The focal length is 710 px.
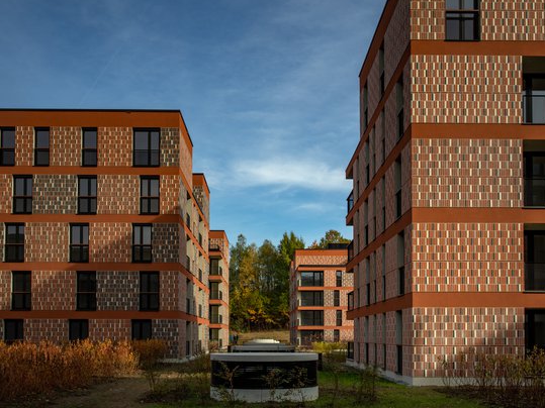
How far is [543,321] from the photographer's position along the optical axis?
87.1 ft

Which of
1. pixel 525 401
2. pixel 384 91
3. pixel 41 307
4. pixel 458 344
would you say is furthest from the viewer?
pixel 41 307

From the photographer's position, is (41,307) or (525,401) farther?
(41,307)

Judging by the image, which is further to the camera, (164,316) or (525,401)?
(164,316)

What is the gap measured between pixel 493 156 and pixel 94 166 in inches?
927

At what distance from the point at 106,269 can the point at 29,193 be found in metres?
6.19

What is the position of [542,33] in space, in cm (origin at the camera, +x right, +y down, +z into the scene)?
(964, -608, 2535)

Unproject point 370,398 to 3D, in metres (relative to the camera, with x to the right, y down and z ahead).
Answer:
(2.63, 5.23, 18.95)

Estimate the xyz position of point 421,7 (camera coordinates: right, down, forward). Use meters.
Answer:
(5.28, -6.99, 25.23)

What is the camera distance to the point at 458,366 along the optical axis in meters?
23.8

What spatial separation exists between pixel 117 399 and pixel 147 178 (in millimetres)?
21995

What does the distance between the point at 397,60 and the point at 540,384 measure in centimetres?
1422

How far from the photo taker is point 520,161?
2482 cm

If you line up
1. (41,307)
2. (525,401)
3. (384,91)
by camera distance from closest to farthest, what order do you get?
(525,401)
(384,91)
(41,307)

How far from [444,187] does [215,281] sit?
52276mm

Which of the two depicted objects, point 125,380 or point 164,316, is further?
point 164,316

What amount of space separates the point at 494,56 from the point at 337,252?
5562 centimetres

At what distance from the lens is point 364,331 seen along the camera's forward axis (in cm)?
3750

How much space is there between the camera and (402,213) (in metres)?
26.4

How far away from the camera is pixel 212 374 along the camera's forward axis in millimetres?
19016

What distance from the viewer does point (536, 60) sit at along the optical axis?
25.8 m

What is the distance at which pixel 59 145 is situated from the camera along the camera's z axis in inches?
1581

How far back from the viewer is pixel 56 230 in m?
39.8
